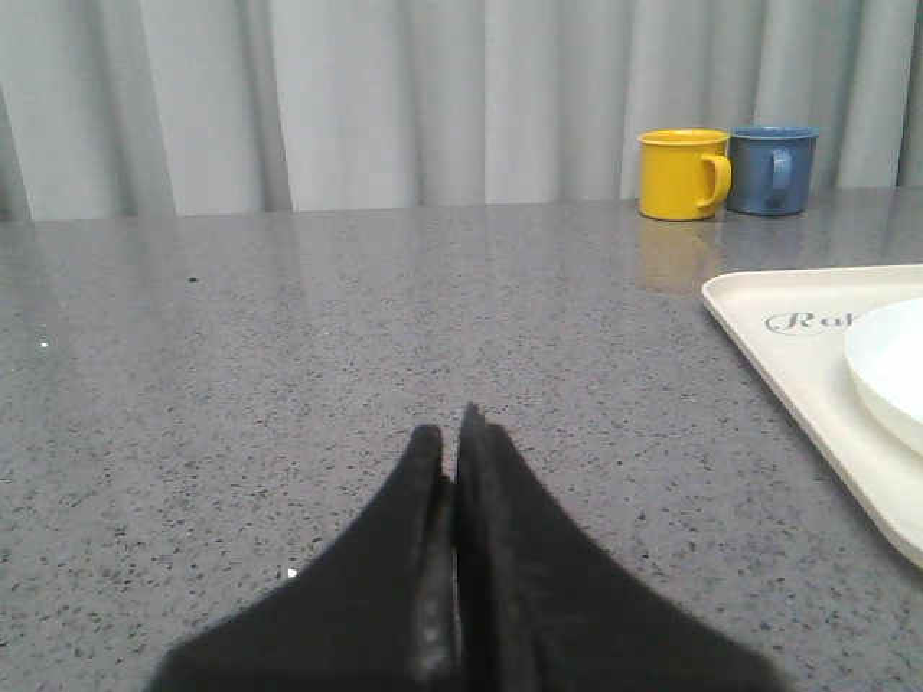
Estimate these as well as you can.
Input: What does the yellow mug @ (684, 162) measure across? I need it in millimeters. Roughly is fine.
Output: 74 mm
